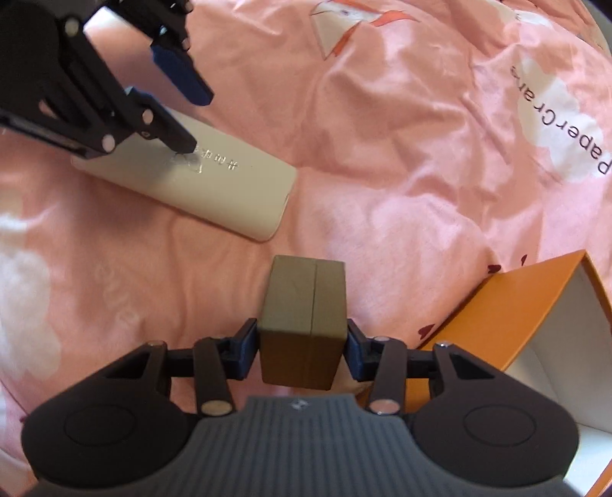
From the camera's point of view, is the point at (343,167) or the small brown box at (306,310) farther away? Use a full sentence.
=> In terms of distance to the camera, between the small brown box at (306,310) and the point at (343,167) the larger belongs to the point at (343,167).
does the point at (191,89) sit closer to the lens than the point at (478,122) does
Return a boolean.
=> true
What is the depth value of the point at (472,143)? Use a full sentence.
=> The z-distance from the camera to the point at (472,143) is 0.205 metres.
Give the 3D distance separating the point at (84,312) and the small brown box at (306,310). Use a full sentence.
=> The point at (84,312) and the small brown box at (306,310) sit about 0.148 metres from each other.
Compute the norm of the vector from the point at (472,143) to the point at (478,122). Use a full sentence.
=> A straight line from the point at (472,143) to the point at (478,122) would be 0.026 metres long.
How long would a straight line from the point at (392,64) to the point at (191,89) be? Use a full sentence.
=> A string stretched from the point at (392,64) to the point at (191,89) would measure 0.162 metres.
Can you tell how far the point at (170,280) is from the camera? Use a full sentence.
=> Relative to the camera, the point at (170,280) sits at a depth of 0.169 metres.
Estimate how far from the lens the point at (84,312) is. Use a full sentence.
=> The camera is separated from the point at (84,312) by 0.145 metres.
